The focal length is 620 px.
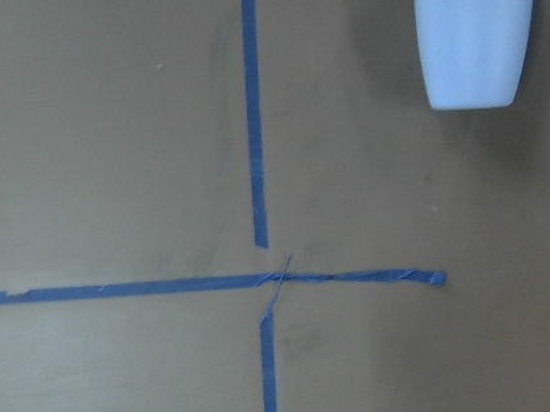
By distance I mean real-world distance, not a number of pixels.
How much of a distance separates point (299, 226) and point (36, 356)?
221mm

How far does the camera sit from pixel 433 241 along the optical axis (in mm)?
462

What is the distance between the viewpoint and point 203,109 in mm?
452

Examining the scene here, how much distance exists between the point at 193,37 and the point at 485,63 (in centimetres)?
20.1

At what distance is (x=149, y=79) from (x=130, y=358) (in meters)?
0.21

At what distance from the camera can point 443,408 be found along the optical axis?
47.0cm

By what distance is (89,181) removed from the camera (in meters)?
0.45

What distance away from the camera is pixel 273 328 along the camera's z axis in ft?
1.52

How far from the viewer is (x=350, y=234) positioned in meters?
0.46

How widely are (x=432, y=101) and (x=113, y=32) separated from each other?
229 mm

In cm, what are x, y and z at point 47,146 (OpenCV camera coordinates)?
(-16.5, -4.3, 45.1)

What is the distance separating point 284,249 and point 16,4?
0.849 feet

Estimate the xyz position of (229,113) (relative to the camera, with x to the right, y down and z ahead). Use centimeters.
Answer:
(-3.3, -6.7, 45.3)

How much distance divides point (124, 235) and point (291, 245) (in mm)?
124

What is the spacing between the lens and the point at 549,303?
46.7cm

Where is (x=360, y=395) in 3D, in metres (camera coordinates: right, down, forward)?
(0.066, 0.145, 0.468)

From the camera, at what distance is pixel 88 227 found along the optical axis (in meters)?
0.46

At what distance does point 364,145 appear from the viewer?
0.46 metres
